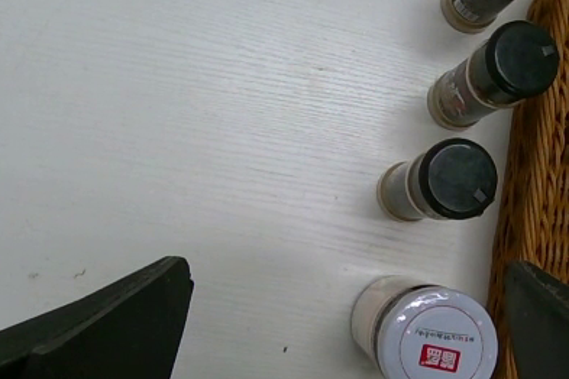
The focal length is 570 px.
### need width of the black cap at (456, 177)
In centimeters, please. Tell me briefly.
The black cap at (456, 177) is roughly 3.9 cm across.

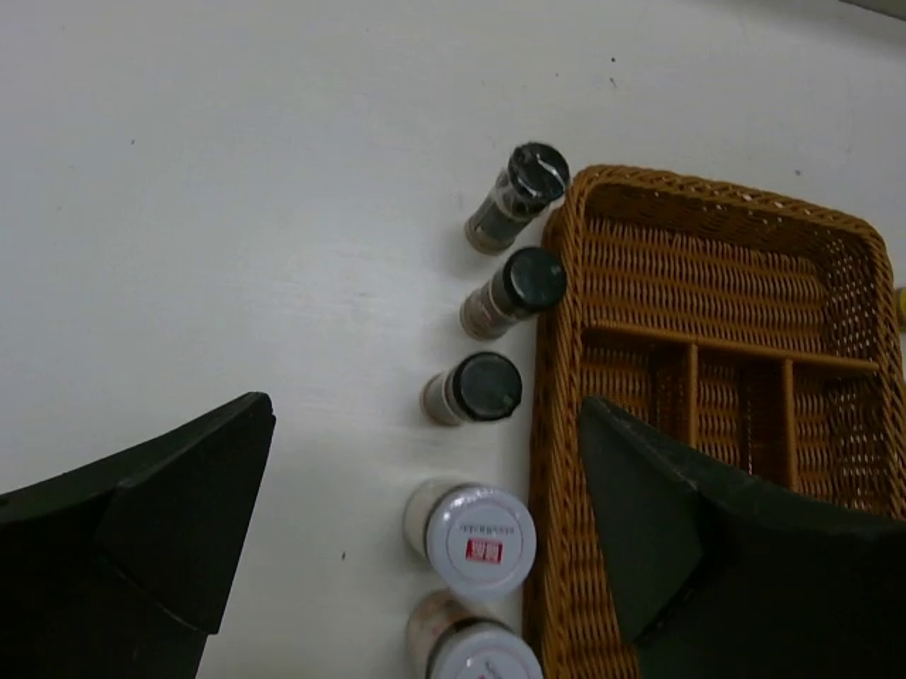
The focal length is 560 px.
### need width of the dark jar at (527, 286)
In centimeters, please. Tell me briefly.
The dark jar at (527, 286) is roughly 3.6 cm across.

